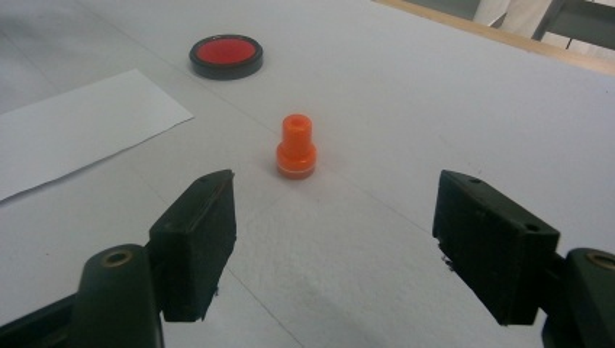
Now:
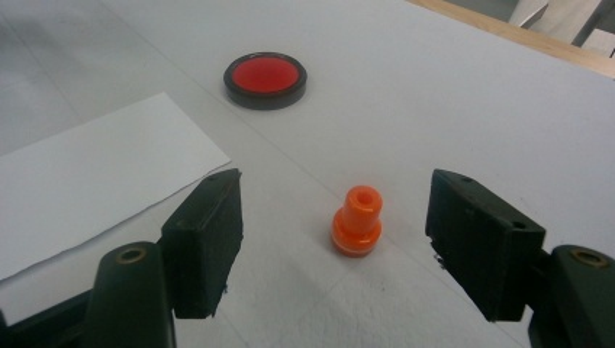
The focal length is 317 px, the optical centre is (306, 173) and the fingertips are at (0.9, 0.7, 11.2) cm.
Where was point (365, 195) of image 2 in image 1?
[297, 120]
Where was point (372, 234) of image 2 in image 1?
[308, 156]
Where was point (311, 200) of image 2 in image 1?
[261, 142]
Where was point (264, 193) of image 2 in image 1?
[222, 139]
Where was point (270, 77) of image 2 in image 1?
[230, 53]
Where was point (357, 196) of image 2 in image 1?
[291, 121]
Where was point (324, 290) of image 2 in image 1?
[269, 202]
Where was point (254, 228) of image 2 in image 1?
[212, 162]
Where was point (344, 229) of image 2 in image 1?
[285, 154]
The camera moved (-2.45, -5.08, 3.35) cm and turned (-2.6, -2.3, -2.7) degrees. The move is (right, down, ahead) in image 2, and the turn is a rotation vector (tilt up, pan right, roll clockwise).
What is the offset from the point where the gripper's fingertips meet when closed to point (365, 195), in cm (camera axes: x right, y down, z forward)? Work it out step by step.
Match in image 1: (297, 120)
Lens distortion: small
With the camera's turn undone = (297, 120) rotated by (2.6, 2.3, 2.7) degrees = (313, 105)
Disparity in y = 105 - 195 = -90 px
Pixels from centre = 105 - 173 = -68 px
Depth = (focal length × move down - pixels from centre × move ahead) / disparity = (317 × (-5.08) - (-68) × 3.35) / (-90) = (-1610.36 - (-227.8)) / (-90) = -1382.56 / (-90) = 15.4 cm
Right of the camera = (x - centre x) × depth / focal length = (365 - 306) × 15.4 / 317 = 2.9 cm
Down from the camera = (y - centre y) × depth / focal length = (195 - 173) × 15.4 / 317 = 1.1 cm
From the fingertips = (right, down, depth) - fingertips = (2.9, 1.1, 15.4) - (0.9, 0.7, 11.2) = (2.0, 0.4, 4.2) cm
Is that point where the fingertips would close? no
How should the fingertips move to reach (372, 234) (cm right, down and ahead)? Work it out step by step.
Match in image 1: (308, 156)
Lens distortion: small
With the camera's turn undone = (308, 156) rotated by (2.6, 2.3, 2.7) degrees = (322, 142)
Disparity in y = 142 - 234 = -92 px
Pixels from centre = 142 - 173 = -31 px
Depth = (focal length × move down - pixels from centre × move ahead) / disparity = (317 × (-5.08) - (-31) × 3.35) / (-92) = (-1610.36 - (-103.85)) / (-92) = -1506.51 / (-92) = 16.4 cm
Right of the camera = (x - centre x) × depth / focal length = (372 - 306) × 16.4 / 317 = 3.4 cm
Down from the camera = (y - centre y) × depth / focal length = (234 - 173) × 16.4 / 317 = 3.2 cm
From the fingertips = (right, down, depth) - fingertips = (3.4, 3.2, 16.4) - (0.9, 0.7, 11.2) = (2.5, 2.5, 5.2) cm
Is that point where the fingertips would close? no
